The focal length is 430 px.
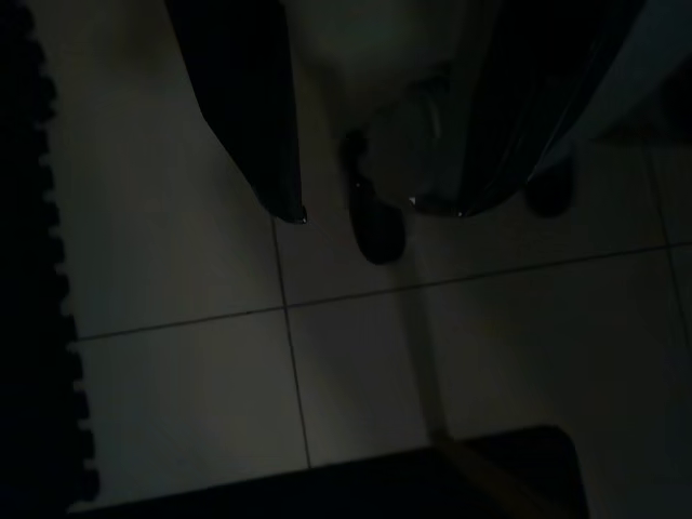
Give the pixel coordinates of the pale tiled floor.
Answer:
[357,369]

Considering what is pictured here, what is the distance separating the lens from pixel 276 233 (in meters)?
0.617

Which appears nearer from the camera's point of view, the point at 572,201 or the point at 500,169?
the point at 500,169

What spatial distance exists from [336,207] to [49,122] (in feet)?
1.430

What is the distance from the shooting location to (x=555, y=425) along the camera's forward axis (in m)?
0.616

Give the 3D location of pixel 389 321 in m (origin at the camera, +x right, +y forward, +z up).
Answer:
(0.062, 0.616, -0.079)

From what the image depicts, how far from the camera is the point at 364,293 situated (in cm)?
61.7

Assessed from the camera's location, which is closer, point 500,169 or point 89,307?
point 500,169

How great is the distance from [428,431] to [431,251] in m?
0.258

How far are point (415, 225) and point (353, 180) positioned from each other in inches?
4.42

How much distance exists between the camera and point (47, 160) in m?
0.612

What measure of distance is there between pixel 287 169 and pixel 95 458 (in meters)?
0.666

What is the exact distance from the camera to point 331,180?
622mm

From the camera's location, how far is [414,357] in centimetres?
61.3

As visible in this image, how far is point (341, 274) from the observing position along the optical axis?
2.027ft

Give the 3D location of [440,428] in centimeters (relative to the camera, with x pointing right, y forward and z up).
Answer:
(13.3, 60.7, -23.0)

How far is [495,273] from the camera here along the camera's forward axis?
2.049ft
